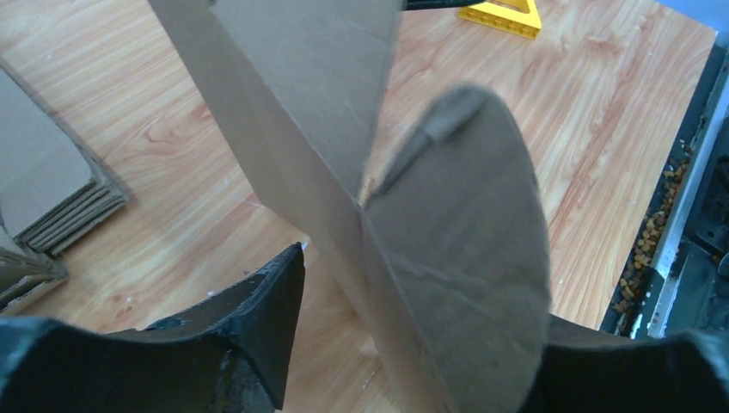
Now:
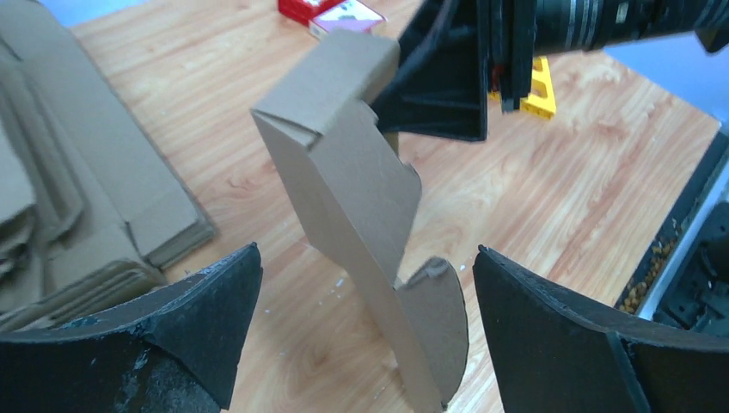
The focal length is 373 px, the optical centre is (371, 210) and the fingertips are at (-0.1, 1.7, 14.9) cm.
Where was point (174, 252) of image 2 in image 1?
[66, 229]
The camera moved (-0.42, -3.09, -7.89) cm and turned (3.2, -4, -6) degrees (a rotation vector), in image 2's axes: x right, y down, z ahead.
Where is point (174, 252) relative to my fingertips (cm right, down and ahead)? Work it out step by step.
Match in image 1: (66, 229)
Lens distortion: small
Without the rotation = (66, 229) rotated by (-3.2, 4, 6) degrees = (105, 219)
Disparity in x = 105 - 174 = -69 px
Pixels from centre = 105 - 371 = -266 px
Depth = (focal length * move right - pixels from centre * move ahead) / disparity = (373 * (-0.42) - (-266) * (-7.89)) / (-69) = (-156.66 - 2098.74) / (-69) = -2255.4 / (-69) = 32.7 cm
Right of the camera ≈ -17.4 cm
Down from the camera ≈ 3.8 cm
Offset = (right, down, depth) - fingertips = (-17.4, 3.8, 32.7) - (-0.1, 1.7, 14.9) = (-17.3, 2.1, 17.8) cm
Would the fingertips close on that exact spot? no
